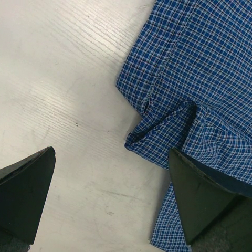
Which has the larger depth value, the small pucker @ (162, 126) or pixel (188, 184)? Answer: the small pucker @ (162, 126)
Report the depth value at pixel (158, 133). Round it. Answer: about 23 centimetres
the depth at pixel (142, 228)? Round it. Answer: about 30 centimetres
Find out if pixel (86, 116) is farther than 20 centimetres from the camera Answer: yes
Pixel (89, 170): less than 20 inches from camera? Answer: yes
